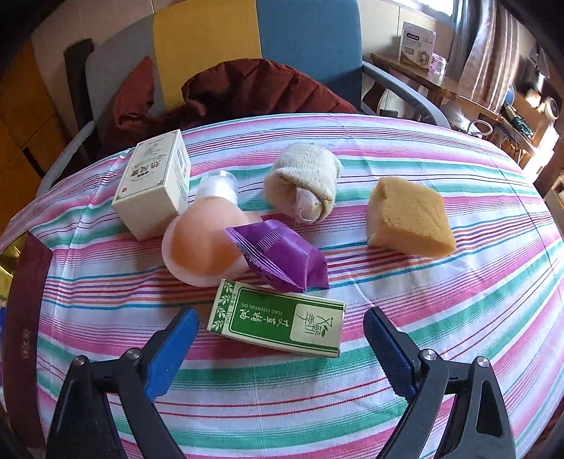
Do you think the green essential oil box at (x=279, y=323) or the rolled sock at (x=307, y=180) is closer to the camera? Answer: The green essential oil box is closer.
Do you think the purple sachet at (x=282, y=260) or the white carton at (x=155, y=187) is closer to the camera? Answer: The purple sachet is closer.
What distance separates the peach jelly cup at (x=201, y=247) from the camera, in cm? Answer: It's roughly 12.7cm from the lens.
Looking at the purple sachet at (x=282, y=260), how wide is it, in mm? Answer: Something like 32mm.
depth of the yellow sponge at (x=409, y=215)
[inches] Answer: It's about 5.3in away.
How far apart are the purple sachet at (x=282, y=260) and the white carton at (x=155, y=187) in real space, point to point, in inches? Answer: About 4.1in apart.
